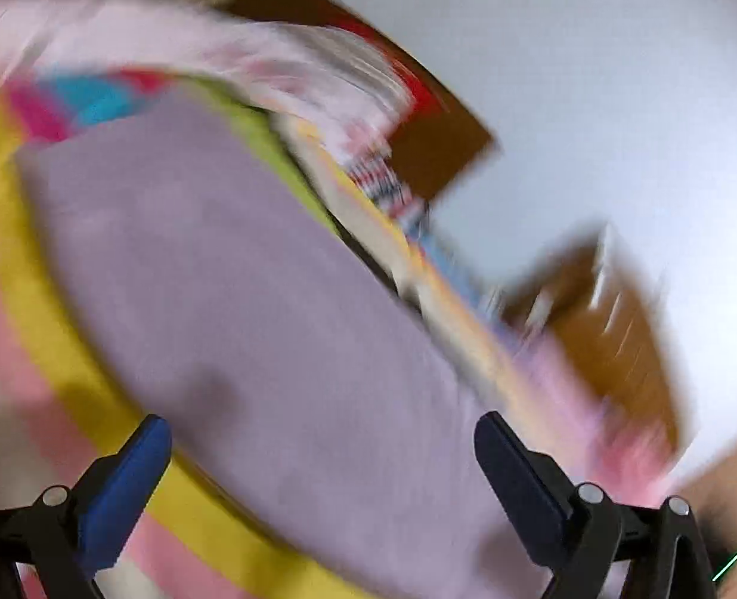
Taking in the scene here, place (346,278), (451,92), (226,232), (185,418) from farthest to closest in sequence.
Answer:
(451,92)
(346,278)
(226,232)
(185,418)

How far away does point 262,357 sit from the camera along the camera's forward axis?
17.0 cm

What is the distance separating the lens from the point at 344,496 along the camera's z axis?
0.156 m

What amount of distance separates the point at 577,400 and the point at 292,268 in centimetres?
158.5

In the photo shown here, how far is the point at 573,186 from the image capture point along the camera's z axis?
141.4 centimetres

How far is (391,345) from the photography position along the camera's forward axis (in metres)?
0.258

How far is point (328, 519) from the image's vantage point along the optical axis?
143mm

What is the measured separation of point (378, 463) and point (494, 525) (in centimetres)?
13.4

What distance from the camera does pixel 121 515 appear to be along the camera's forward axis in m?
0.058

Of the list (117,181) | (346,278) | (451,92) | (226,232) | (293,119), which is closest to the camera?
(117,181)

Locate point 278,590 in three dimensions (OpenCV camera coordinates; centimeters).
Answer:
(-3.1, 11.4, 10.7)

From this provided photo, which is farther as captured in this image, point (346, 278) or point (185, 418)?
point (346, 278)

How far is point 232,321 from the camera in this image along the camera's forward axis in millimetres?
168

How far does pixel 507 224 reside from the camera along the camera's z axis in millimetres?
1560

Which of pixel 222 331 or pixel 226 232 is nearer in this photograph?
pixel 222 331

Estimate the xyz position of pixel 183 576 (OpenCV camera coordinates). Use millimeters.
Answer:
(-61, 97, 89)

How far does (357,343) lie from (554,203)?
1.573 metres

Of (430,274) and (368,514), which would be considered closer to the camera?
(368,514)

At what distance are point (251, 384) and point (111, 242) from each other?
0.093 meters

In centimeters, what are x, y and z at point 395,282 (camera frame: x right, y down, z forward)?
(2.7, -1.7, 36.1)

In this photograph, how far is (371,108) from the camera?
1053 millimetres

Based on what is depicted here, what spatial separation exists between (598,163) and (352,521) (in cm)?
174.1

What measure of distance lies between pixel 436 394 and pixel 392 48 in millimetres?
1553
